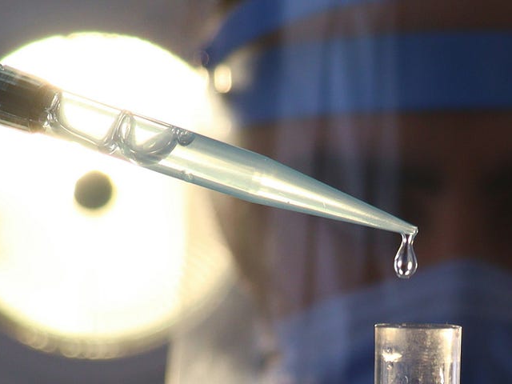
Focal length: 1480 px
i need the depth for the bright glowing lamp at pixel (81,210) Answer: About 82.6cm.
